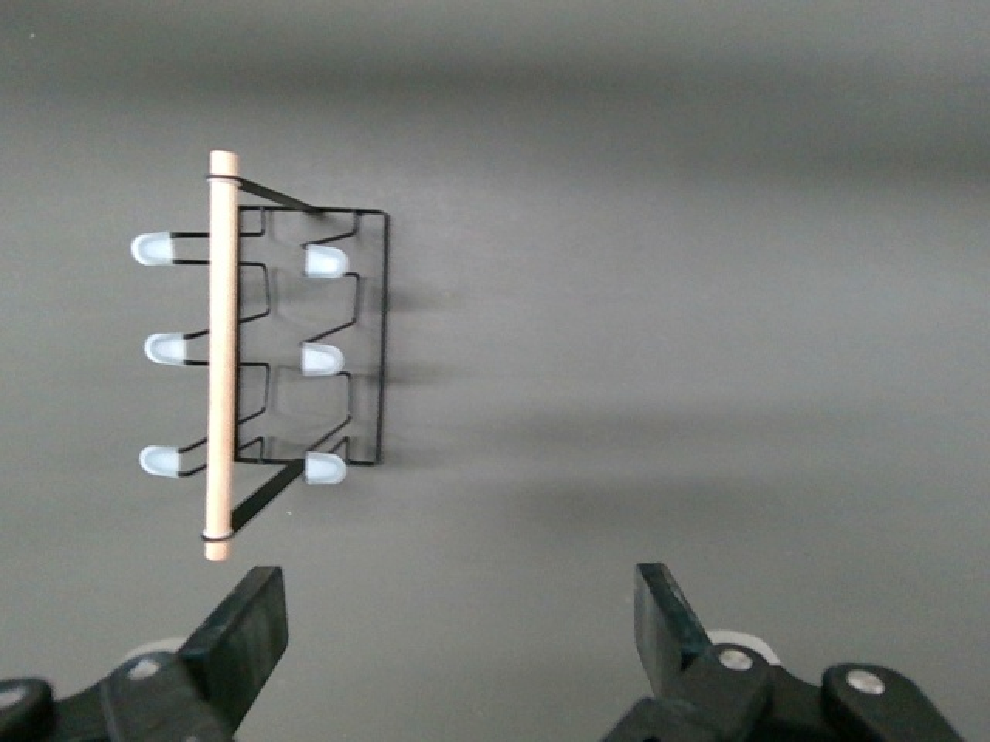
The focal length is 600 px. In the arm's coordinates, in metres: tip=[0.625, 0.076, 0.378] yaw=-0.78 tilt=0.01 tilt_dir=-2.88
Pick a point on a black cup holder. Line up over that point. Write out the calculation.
Black cup holder: at (365, 333)
Where the gripper would land: (492, 404)
Offset right in the image ≈ -0.111 m
Offset up in the image ≈ 0.066 m
Image right, in the arm's axes = (cos(yaw), sin(yaw)) = (cos(-0.78), sin(-0.78)) = (0.711, -0.703)
Image up, in the arm's axes = (-sin(yaw), cos(yaw)) = (0.703, 0.711)
Move = offset right × image right + offset up × image up = -0.111 × (0.711, -0.703) + 0.066 × (0.703, 0.711) = (-0.033, 0.125) m
Target = tip + move = (0.625, 0.076) + (-0.033, 0.125) = (0.592, 0.201) m
Distance to move = √((-0.033)² + 0.125²) = 0.129 m
Lined up before the move (within 0.02 m)? 0.129 ≥ 0.02, so no
